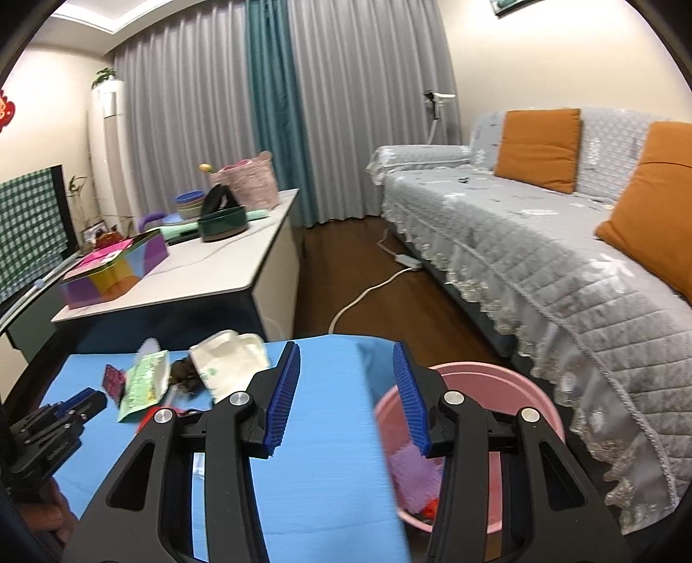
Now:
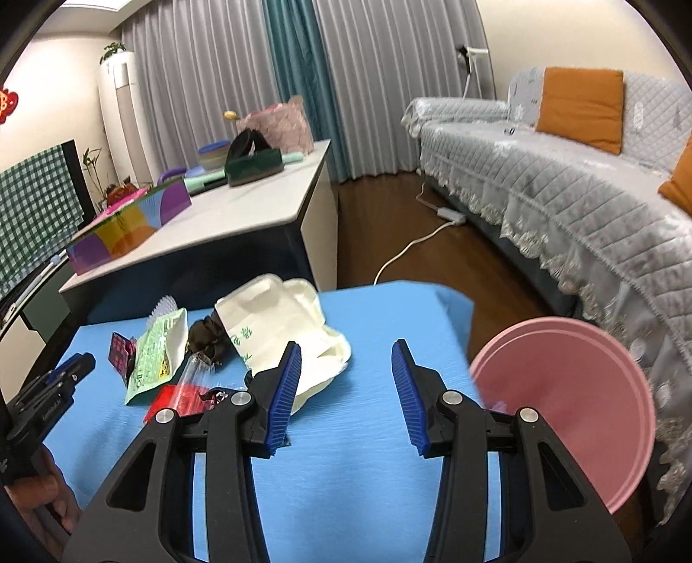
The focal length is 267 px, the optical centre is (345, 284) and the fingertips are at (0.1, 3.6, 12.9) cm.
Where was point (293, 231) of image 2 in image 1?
[248, 294]
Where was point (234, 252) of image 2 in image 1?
[203, 307]
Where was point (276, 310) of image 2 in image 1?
[234, 356]
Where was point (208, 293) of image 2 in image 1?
[183, 337]
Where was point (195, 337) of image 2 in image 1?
[175, 372]
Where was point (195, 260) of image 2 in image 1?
[171, 310]
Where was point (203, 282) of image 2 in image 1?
[178, 326]
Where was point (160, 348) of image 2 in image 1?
[148, 379]
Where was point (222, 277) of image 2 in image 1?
[193, 323]
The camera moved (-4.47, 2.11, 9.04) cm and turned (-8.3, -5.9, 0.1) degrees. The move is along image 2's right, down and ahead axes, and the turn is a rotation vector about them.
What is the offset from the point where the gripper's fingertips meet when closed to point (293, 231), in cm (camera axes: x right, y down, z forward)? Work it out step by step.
Match in image 1: (248, 294)
Lens distortion: too large to triangulate
Depth ≈ 28.1 cm
Right of the camera ≈ -5.7 cm
Down from the camera ≈ -5.7 cm
From the fingertips = (right, down, depth) − fingertips = (-5.7, -5.7, 28.1) − (0.1, 3.6, 12.9) = (-5.8, -9.3, 15.2) cm
Between the fingers? no
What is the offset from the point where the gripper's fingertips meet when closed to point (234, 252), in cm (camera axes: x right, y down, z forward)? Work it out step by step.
Match in image 1: (203, 307)
Lens distortion: too large to triangulate
Depth ≈ 28.9 cm
Right of the camera ≈ -12.9 cm
Down from the camera ≈ -3.7 cm
From the fingertips = (right, down, depth) − fingertips = (-12.9, -3.7, 28.9) − (0.1, 3.6, 12.9) = (-13.0, -7.3, 16.0) cm
Between the fingers? no
